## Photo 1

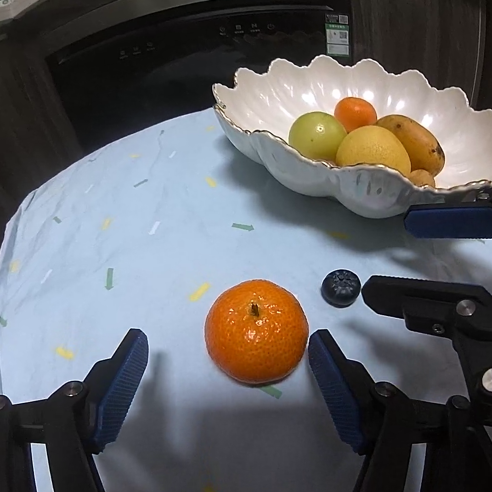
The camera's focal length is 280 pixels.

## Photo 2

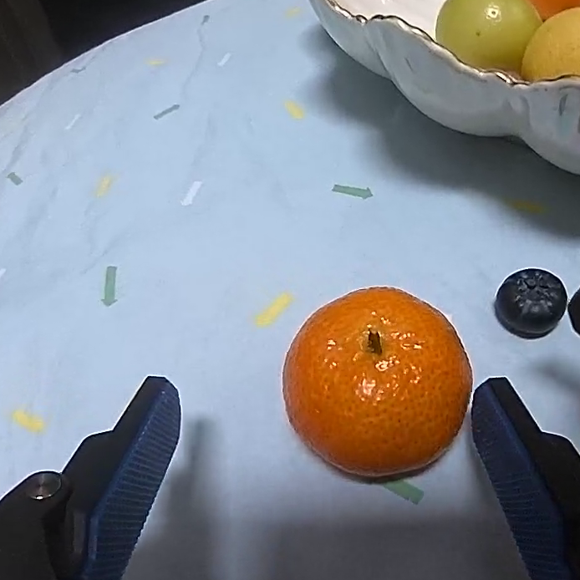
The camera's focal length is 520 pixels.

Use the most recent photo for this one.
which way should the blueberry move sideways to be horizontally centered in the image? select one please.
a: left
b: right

a

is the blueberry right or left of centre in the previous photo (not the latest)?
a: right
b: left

a

